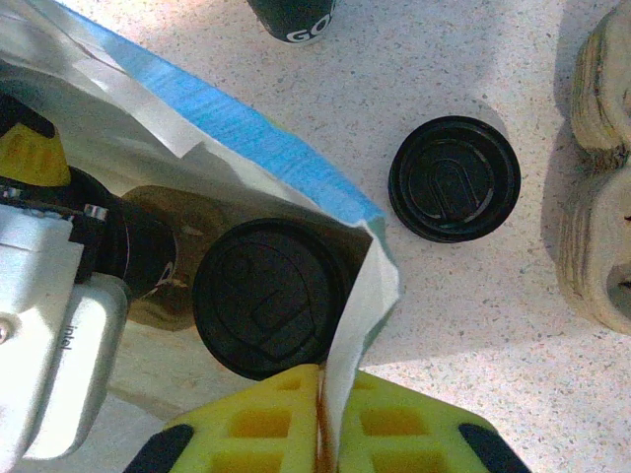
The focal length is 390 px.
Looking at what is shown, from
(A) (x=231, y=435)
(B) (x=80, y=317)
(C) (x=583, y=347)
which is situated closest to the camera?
(A) (x=231, y=435)

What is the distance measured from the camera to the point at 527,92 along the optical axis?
0.307 metres

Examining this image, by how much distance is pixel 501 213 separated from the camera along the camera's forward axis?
268mm

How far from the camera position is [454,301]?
12.11 inches

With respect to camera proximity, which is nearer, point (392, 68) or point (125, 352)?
point (125, 352)

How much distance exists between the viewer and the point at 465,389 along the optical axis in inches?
11.94

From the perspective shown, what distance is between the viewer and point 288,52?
33.5 cm

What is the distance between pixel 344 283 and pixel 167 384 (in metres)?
0.122

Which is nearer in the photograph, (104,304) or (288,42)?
(104,304)

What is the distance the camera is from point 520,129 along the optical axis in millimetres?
307

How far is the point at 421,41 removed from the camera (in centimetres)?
32.0

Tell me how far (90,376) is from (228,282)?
119mm

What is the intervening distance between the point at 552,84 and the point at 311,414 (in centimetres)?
34.2

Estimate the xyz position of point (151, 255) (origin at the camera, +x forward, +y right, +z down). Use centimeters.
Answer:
(22.8, -9.8, 0.9)

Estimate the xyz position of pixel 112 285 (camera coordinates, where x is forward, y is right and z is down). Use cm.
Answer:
(9.4, -5.0, 1.1)

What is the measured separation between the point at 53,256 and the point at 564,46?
1.229ft

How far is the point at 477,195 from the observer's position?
287mm

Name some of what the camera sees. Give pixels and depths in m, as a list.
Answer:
- pulp cup carrier (602, 197): 0.224 m
